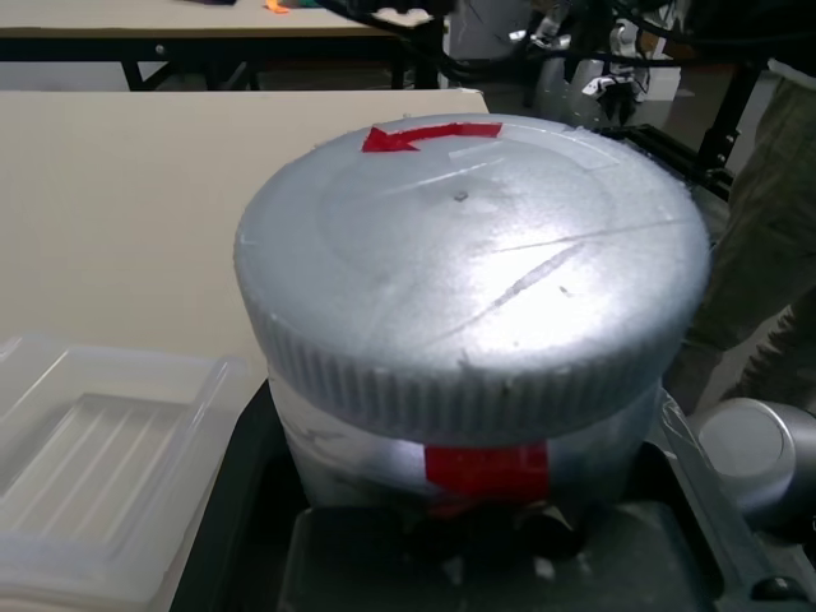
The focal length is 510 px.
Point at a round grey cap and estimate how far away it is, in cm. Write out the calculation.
Location: (463, 290)
Opposite edges: (239, 280), (704, 280)
Size in the image = 704 - 239 = 465 px
Real size: about 5.6 cm
Distance = focal length * real size / size in the image = 510 * 5.6 / 465 = 6.1 cm
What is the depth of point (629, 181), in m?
0.071
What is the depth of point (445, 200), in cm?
6.9
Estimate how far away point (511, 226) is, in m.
0.065
